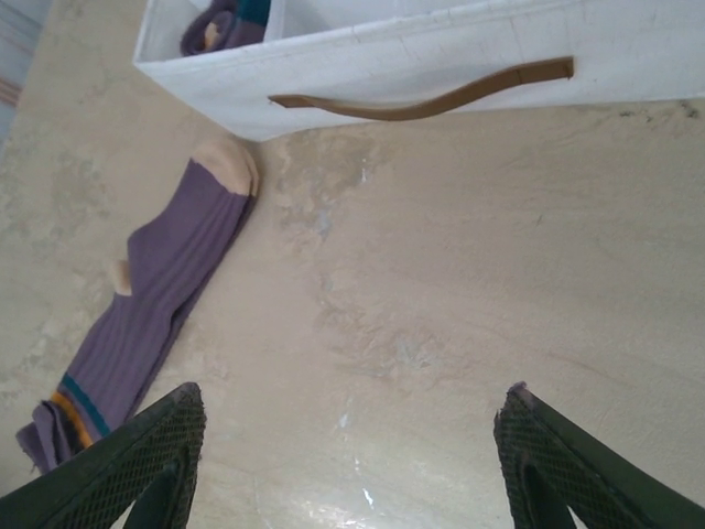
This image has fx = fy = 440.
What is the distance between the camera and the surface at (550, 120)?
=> 0.25m
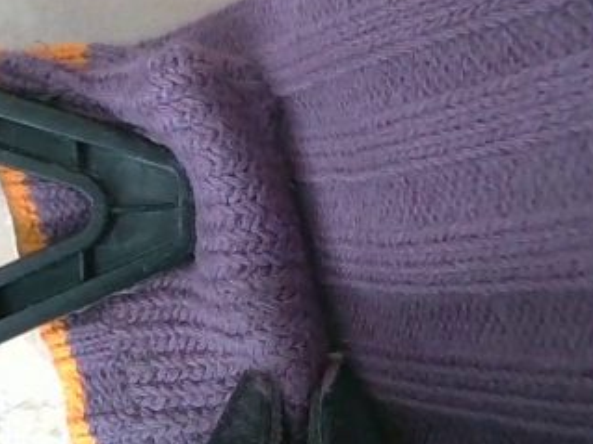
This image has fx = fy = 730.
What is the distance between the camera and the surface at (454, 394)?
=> 0.08m
